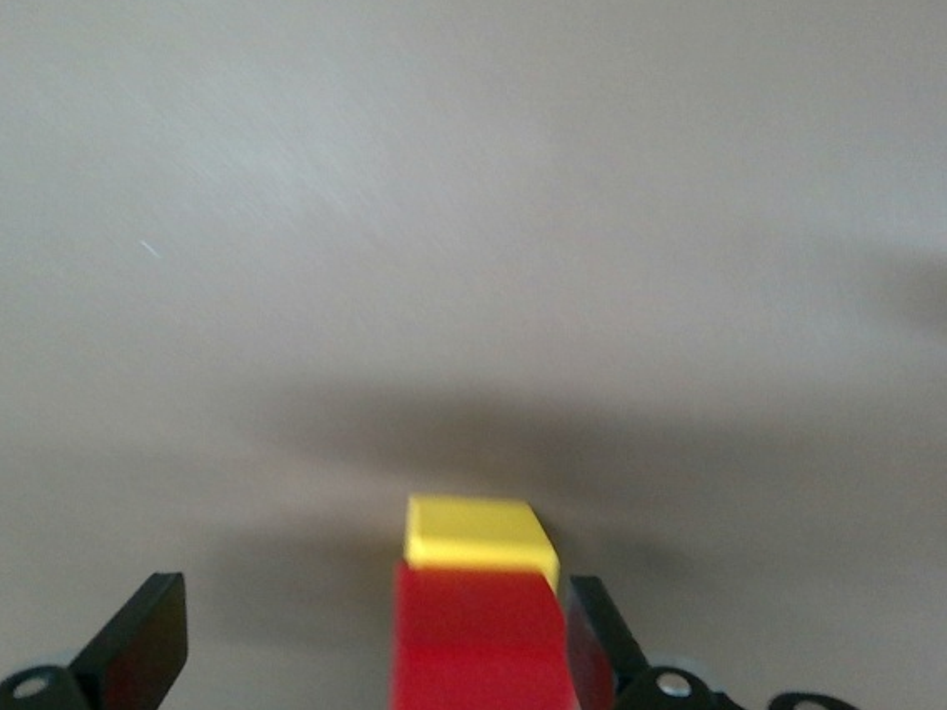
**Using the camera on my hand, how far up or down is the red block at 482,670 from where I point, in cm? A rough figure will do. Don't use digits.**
Three centimetres down

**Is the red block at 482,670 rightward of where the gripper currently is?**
Yes

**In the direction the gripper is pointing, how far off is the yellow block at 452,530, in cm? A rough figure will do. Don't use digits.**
Eight centimetres

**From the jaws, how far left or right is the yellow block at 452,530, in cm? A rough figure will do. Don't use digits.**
Two centimetres right

